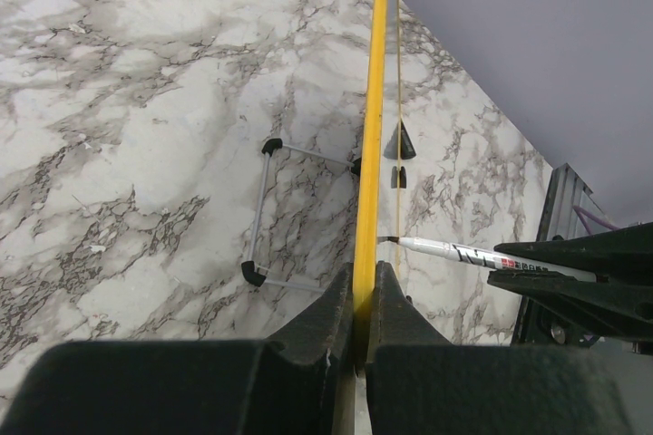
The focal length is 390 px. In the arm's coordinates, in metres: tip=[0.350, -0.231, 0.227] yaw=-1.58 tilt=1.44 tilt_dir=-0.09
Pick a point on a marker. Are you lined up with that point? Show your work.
Marker: pixel (458, 253)
Going straight down, the gripper lands at: (224, 367)
Offset right in the picture ≈ 0.074 m
Offset up in the picture ≈ 0.039 m
Picture right, in the arm's axes = (cos(yaw), sin(yaw)) = (cos(-1.58), sin(-1.58)) = (-0.009, -1.000)
Picture up, in the arm's axes = (-sin(yaw), cos(yaw)) = (1.000, -0.009)
Move = offset right × picture right + offset up × picture up = 0.074 × (-0.009, -1.000) + 0.039 × (1.000, -0.009) = (0.038, -0.074) m
New position = tip + move = (0.350, -0.231) + (0.038, -0.074) = (0.388, -0.305) m
Distance to move = √(0.038² + (-0.074)²) = 0.083 m
Lined up (within 0.02 m)? 0.083 ≥ 0.02, so no
